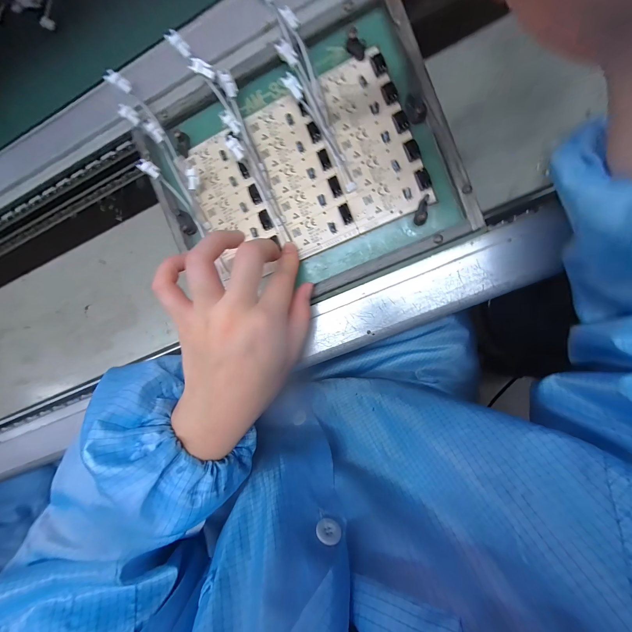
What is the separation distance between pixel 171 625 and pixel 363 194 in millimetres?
354

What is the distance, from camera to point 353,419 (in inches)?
12.08

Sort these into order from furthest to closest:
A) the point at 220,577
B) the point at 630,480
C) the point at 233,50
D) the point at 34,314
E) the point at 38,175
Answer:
the point at 34,314, the point at 38,175, the point at 233,50, the point at 220,577, the point at 630,480

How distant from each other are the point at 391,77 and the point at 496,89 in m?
0.164

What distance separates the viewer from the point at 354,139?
22.2 centimetres

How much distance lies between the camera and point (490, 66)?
29.1 centimetres

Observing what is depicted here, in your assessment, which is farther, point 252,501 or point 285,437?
point 285,437

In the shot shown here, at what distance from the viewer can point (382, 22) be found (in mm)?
207

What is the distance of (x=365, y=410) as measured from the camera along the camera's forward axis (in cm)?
30.4

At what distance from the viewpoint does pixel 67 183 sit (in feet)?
0.906

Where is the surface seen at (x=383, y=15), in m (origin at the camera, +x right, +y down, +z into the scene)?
(0.051, -0.228, 0.206)

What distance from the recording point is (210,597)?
184mm

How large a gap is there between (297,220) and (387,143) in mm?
93

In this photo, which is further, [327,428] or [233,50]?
[327,428]

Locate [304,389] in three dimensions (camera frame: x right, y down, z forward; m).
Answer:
(-0.015, 0.101, 0.374)

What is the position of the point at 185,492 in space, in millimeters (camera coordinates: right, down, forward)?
(-84, 115, 176)

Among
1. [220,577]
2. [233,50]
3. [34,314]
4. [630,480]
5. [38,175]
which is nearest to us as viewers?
[630,480]

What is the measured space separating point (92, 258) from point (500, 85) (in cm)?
54.8

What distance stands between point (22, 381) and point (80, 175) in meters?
0.379

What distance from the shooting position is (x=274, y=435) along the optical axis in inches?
12.49

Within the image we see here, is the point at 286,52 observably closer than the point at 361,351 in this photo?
Yes

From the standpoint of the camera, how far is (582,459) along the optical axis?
0.167 meters

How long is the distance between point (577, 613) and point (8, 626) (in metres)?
0.353
